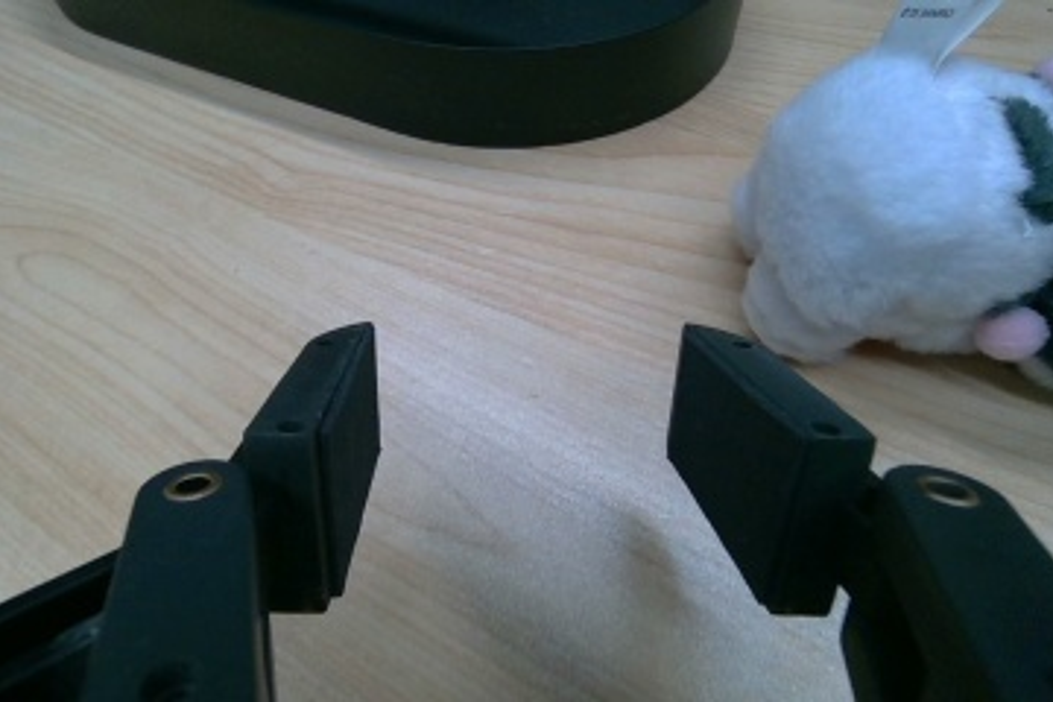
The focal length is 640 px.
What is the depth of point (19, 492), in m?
0.128
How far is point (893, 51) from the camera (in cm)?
11.4
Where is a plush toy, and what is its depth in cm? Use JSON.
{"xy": [914, 203], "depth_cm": 10.6}
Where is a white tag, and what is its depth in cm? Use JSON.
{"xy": [919, 36], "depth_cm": 11.1}
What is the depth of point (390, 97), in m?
0.184
